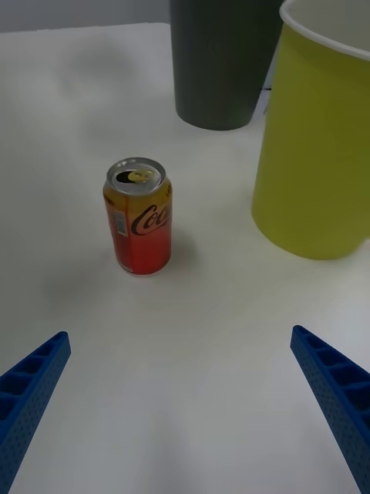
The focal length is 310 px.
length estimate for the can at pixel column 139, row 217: 127 millimeters
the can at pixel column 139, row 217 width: 61 millimeters
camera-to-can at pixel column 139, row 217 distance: 276 millimeters
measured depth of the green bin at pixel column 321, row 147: 274 millimeters
